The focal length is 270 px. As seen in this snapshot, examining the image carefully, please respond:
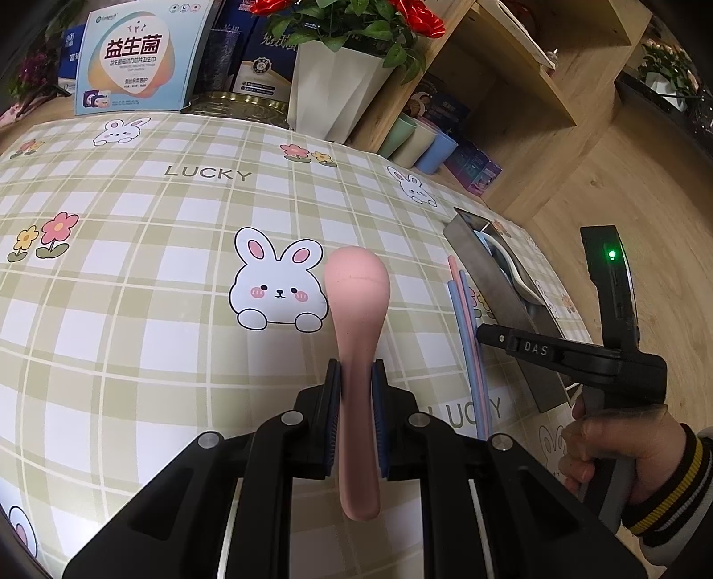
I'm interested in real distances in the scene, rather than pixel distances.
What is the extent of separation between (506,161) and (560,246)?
280 millimetres

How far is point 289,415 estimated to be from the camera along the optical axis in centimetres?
7.9

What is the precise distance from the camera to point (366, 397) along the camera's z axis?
11.3cm

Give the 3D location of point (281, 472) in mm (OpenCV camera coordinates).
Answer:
(-18, 44, 56)

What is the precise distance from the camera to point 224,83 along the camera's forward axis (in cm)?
43.1

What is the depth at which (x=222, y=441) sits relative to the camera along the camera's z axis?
6.6cm

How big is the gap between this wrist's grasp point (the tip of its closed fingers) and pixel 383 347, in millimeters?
70

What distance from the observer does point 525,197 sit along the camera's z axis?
0.593m

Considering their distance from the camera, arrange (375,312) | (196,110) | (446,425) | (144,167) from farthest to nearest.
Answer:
(196,110)
(144,167)
(375,312)
(446,425)

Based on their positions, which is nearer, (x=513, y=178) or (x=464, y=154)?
(x=513, y=178)

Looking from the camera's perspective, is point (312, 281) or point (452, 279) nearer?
point (312, 281)

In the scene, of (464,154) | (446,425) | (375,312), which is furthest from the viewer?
(464,154)

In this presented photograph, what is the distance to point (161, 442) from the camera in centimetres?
9.7

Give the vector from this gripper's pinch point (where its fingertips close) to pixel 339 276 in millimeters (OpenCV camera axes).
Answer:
(-8, -45, 10)

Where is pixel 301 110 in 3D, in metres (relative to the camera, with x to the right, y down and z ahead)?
(-0.090, -0.314, 0.380)

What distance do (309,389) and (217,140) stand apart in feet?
1.077

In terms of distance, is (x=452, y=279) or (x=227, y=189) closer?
(x=227, y=189)

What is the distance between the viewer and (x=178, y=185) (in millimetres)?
201

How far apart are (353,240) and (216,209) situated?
130 mm

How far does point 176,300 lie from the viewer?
0.146 m

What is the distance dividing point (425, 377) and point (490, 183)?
2.234 feet

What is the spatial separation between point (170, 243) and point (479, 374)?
0.275 m

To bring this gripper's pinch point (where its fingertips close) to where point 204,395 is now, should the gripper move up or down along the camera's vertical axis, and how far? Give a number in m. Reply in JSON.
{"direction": "down", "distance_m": 0.018}

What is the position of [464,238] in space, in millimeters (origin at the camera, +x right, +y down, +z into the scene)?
(141, -74, 328)

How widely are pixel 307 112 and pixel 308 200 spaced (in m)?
0.240

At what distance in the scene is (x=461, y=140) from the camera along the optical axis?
678 mm

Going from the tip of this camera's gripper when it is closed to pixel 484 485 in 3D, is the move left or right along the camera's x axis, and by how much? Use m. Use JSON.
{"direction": "right", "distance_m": 0.036}
